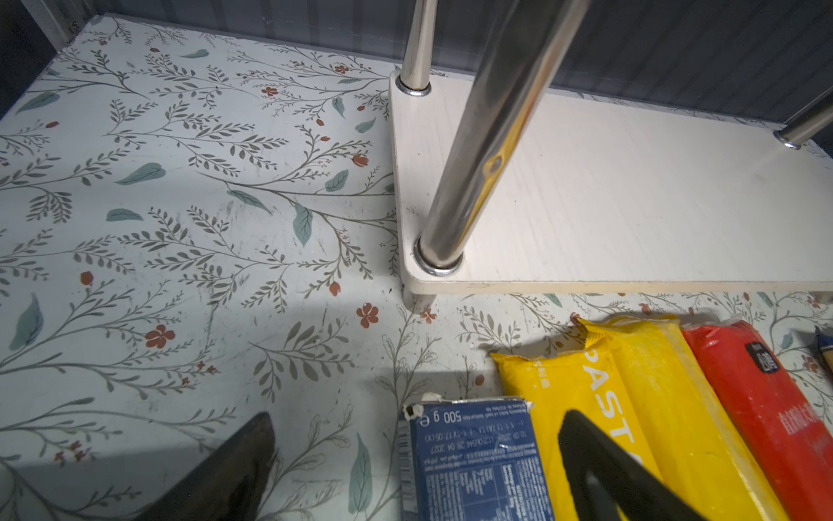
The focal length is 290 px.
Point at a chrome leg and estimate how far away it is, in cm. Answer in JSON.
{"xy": [527, 47], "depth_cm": 7.7}
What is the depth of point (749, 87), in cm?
52.5
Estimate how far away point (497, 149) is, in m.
0.10
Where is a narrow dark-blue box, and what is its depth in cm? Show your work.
Pixel: (470, 458)
Edges: (400, 466), (539, 458)
Size in the image = √((539 - 400)² + (466 - 458)²) = 139 px
Physical size ≈ 7.5 cm
Depth = focal length × physical size / size in the image = 290 × 7.5 / 139 = 15.6 cm
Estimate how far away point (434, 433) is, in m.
0.15
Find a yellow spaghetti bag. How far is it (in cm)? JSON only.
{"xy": [710, 471], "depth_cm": 17.7}
